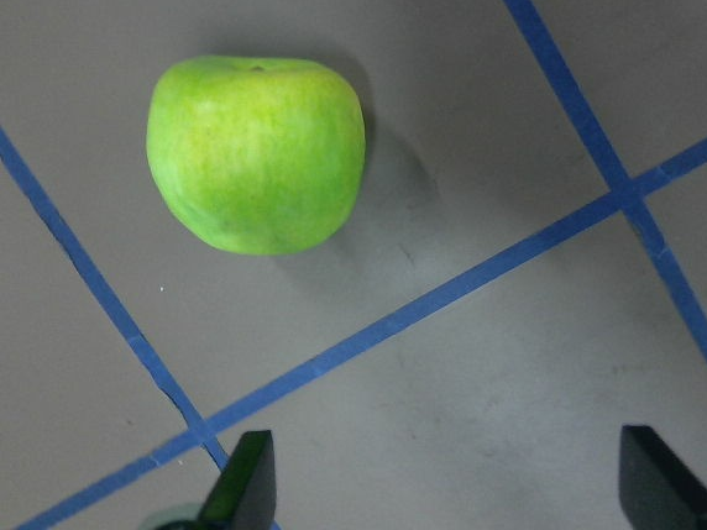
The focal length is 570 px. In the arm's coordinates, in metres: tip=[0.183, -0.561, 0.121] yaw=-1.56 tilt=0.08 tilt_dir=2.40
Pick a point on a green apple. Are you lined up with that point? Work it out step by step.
Green apple: at (256, 140)
Where the gripper would land: (439, 315)
Gap right in the image ≈ -0.060 m
Gap up in the image ≈ 0.085 m
Image right, in the arm's axes = (cos(yaw), sin(yaw)) = (cos(-1.56), sin(-1.56)) = (0.011, -1.000)
Image up, in the arm's axes = (-sin(yaw), cos(yaw)) = (1.000, 0.011)
Move = gap right * image right + gap up * image up = -0.060 * (0.011, -1.000) + 0.085 * (1.000, 0.011) = (0.084, 0.061) m
Goal = tip + move = (0.183, -0.561) + (0.084, 0.061) = (0.267, -0.500) m
Length of the move = sqrt(0.084^2 + 0.061^2) = 0.104 m
Lined up (within 0.02 m)? 0.104 >= 0.02, so no
